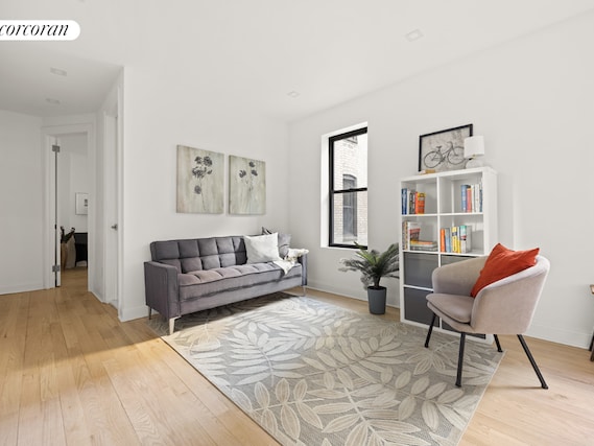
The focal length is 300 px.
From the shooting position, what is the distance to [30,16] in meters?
2.35

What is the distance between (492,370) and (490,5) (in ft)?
8.98

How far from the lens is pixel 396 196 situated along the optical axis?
3.60 m

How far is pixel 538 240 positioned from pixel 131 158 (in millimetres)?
4042

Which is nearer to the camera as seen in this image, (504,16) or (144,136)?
(504,16)

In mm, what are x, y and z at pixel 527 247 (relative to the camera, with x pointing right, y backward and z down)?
(2073, -2636, 215)

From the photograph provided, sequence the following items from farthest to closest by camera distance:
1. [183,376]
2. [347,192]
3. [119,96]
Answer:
[347,192] > [119,96] > [183,376]

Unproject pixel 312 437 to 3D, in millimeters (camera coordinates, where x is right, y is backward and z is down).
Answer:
(76, -1434, 1035)

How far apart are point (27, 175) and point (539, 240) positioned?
645cm

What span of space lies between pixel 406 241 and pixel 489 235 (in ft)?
2.39

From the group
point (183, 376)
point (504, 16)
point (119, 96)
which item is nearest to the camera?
point (183, 376)

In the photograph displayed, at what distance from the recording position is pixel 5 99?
3.88m

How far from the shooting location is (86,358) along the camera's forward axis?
228cm

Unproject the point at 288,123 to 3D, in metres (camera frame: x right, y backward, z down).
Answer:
(-0.14, -5.02, -1.68)

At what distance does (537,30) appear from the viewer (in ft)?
8.51

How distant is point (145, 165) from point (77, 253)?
4.69 m

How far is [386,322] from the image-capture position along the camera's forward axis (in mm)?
3038

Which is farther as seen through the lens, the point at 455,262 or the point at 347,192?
the point at 347,192

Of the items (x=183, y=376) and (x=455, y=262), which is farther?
(x=455, y=262)

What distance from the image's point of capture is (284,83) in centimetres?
359

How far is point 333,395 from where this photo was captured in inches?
69.8

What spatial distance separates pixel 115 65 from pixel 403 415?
3.93 metres

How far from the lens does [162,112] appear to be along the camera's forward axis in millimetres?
3459
